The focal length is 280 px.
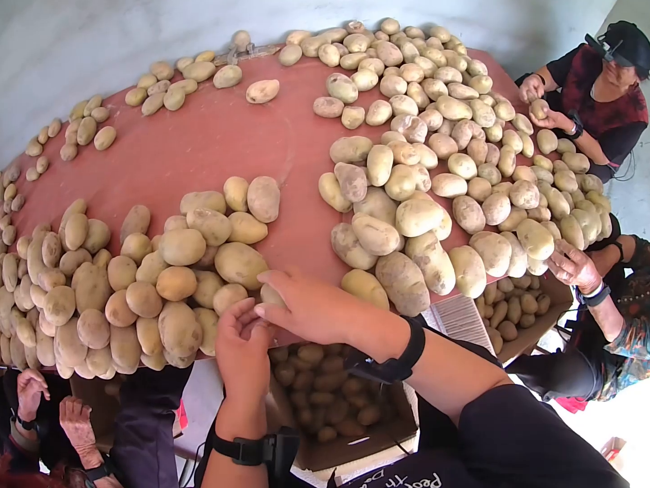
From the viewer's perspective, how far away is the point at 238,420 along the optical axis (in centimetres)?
25.6

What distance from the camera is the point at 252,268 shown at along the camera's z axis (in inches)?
15.14

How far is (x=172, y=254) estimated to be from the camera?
336 mm

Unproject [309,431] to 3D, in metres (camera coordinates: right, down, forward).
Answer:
(-0.040, 0.466, 0.577)

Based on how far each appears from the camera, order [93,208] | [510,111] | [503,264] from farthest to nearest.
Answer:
[510,111], [93,208], [503,264]

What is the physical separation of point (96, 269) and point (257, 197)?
293 millimetres

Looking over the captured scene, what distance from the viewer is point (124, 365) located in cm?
29.4

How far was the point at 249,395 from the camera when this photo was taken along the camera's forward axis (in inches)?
10.59

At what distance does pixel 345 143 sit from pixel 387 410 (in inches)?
24.74

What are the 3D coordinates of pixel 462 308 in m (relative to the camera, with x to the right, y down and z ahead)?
(0.337, 0.158, 0.608)

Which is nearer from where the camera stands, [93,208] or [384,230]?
[384,230]

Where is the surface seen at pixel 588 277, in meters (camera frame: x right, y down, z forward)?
(0.505, 0.063, 0.344)

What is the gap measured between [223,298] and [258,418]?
0.166 m

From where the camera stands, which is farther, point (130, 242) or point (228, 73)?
point (228, 73)

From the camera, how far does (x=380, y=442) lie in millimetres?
517

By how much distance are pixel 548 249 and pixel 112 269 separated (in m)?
0.726

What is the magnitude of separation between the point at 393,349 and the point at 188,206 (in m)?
0.369

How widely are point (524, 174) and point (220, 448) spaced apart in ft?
2.403

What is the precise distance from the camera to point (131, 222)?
402 millimetres

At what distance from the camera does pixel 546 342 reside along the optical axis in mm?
770

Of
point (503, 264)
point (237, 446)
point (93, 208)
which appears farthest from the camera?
point (93, 208)

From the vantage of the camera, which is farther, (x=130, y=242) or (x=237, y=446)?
(x=130, y=242)

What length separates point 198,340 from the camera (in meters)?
0.336
